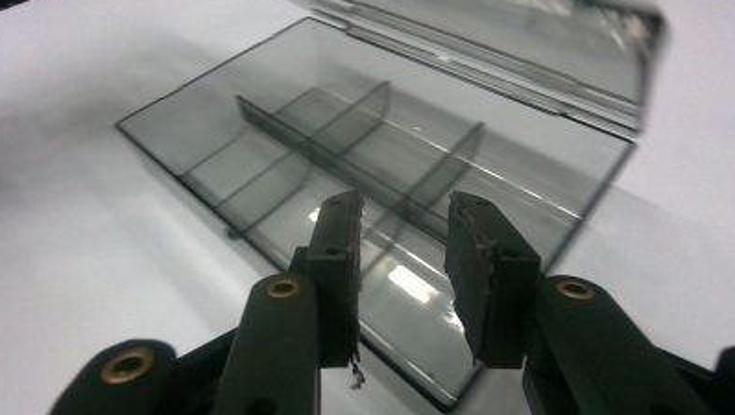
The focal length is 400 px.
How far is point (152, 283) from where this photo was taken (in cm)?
17.8

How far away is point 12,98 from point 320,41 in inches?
9.15

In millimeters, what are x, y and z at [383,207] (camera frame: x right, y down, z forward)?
(7, 0, 187)

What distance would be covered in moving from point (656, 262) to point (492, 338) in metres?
0.13

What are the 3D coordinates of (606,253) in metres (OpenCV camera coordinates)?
(0.102, 0.020, 0.170)

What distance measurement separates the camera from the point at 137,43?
0.32 metres

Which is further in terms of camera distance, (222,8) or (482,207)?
(222,8)

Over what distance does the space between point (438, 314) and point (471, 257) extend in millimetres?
83

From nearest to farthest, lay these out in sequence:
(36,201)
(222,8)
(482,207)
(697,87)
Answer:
(482,207) < (36,201) < (697,87) < (222,8)

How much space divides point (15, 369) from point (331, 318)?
0.531ft

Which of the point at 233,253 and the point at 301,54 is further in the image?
the point at 301,54

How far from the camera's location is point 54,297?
0.579ft

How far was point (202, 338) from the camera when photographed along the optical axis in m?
0.16

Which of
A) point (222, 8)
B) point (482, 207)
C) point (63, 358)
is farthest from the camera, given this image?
point (222, 8)

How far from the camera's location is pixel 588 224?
0.587 ft

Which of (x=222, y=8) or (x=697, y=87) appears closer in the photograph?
(x=697, y=87)

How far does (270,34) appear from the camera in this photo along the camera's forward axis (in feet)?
1.03

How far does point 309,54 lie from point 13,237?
18.6 centimetres

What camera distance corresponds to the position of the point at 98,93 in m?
0.28

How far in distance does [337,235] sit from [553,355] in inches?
1.72

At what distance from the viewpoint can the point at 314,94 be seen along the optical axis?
25.4 cm

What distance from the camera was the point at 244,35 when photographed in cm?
31.6

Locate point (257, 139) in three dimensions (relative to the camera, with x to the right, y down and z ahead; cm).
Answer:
(-6.3, -3.9, 22.9)
